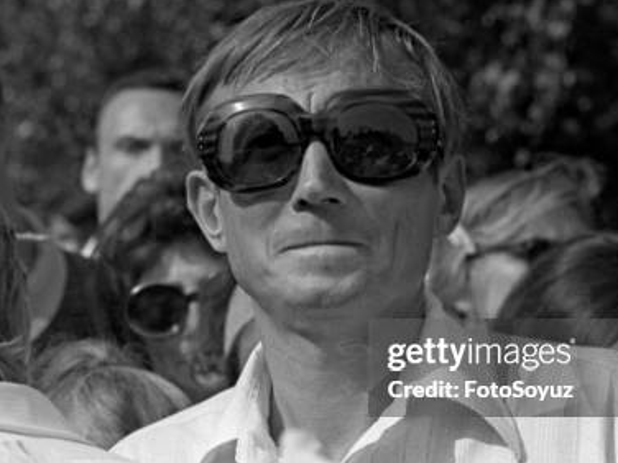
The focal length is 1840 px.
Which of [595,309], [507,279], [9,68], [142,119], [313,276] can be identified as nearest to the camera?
[313,276]

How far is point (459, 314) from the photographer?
14.0ft

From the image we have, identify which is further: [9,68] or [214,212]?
[9,68]

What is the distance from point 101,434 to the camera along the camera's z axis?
3117mm

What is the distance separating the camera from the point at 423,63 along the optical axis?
2.59 m

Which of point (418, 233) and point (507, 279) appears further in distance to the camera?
point (507, 279)

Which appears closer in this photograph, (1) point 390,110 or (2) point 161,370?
(1) point 390,110

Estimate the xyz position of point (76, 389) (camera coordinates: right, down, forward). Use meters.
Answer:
(-0.41, 0.28, 3.24)

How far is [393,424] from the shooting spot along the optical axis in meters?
2.40

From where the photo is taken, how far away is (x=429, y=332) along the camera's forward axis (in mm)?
2488

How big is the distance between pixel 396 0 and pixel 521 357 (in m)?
6.28

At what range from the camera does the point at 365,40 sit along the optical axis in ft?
8.36

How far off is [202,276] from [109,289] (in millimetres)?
258

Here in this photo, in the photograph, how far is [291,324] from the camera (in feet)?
8.06

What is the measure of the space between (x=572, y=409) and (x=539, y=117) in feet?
19.5

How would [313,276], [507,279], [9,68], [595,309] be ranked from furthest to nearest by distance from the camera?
1. [9,68]
2. [507,279]
3. [595,309]
4. [313,276]

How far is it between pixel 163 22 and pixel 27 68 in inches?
93.7

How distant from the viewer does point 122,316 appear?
4.20m

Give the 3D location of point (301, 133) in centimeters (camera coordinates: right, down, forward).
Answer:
(-1, -13, 242)

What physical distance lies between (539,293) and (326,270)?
1.25m

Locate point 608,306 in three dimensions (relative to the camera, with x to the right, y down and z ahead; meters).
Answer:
(0.56, 0.14, 3.46)

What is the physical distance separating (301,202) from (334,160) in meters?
0.07

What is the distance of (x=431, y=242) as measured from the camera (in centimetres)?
254
